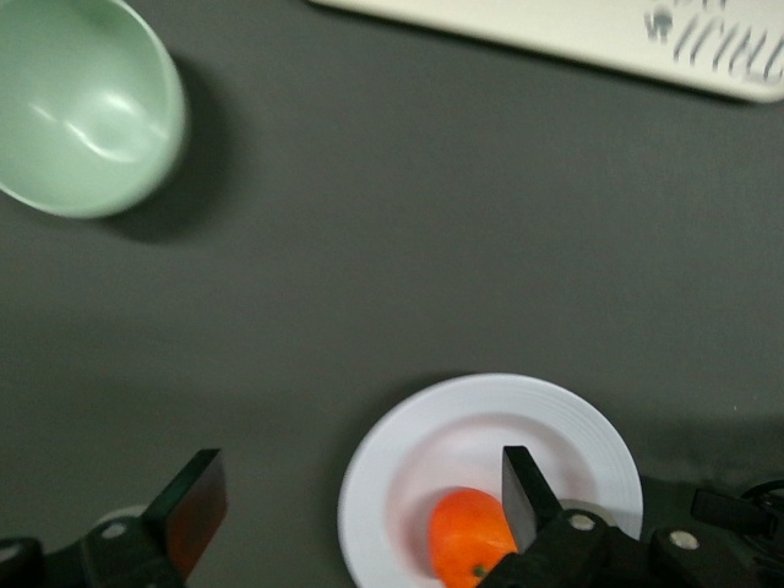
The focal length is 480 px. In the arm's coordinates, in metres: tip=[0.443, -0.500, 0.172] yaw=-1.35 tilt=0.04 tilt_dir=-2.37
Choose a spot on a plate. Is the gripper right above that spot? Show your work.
Plate: pixel (439, 441)
Spot straight below the gripper: (376, 350)
Error right in the image: about 0.044 m
Error up in the image: about -0.067 m
Image right, in the arm's axes = (cos(yaw), sin(yaw)) = (cos(-1.35), sin(-1.35)) = (0.219, -0.976)
Image up, in the arm's axes = (-sin(yaw), cos(yaw)) = (0.976, 0.219)
Move = error right * image right + error up * image up = 0.044 * (0.219, -0.976) + (-0.067) * (0.976, 0.219) = (-0.056, -0.058) m
New position = tip + move = (0.443, -0.500) + (-0.056, -0.058) = (0.387, -0.558) m
Length of the move = sqrt((-0.056)^2 + (-0.058)^2) = 0.081 m
Lined up (within 0.02 m)? 0.081 >= 0.02, so no
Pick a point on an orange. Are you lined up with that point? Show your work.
Orange: pixel (469, 535)
Spot straight below the gripper: (376, 350)
Error right in the image: about 0.059 m
Error up in the image: about -0.112 m
Image right, in the arm's axes = (cos(yaw), sin(yaw)) = (cos(-1.35), sin(-1.35)) = (0.219, -0.976)
Image up, in the arm's axes = (-sin(yaw), cos(yaw)) = (0.976, 0.219)
Move = error right * image right + error up * image up = 0.059 * (0.219, -0.976) + (-0.112) * (0.976, 0.219) = (-0.096, -0.082) m
New position = tip + move = (0.443, -0.500) + (-0.096, -0.082) = (0.347, -0.582) m
Length of the move = sqrt((-0.096)^2 + (-0.082)^2) = 0.126 m
Lined up (within 0.02 m)? 0.126 >= 0.02, so no
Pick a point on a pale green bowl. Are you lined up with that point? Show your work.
Pale green bowl: pixel (93, 115)
Spot straight below the gripper: (376, 350)
Error right in the image: about -0.191 m
Error up in the image: about 0.172 m
Image right, in the arm's axes = (cos(yaw), sin(yaw)) = (cos(-1.35), sin(-1.35)) = (0.219, -0.976)
Image up, in the arm's axes = (-sin(yaw), cos(yaw)) = (0.976, 0.219)
Move = error right * image right + error up * image up = -0.191 * (0.219, -0.976) + 0.172 * (0.976, 0.219) = (0.126, 0.224) m
New position = tip + move = (0.443, -0.500) + (0.126, 0.224) = (0.569, -0.276) m
Length of the move = sqrt(0.126^2 + 0.224^2) = 0.257 m
Lined up (within 0.02 m)? 0.257 >= 0.02, so no
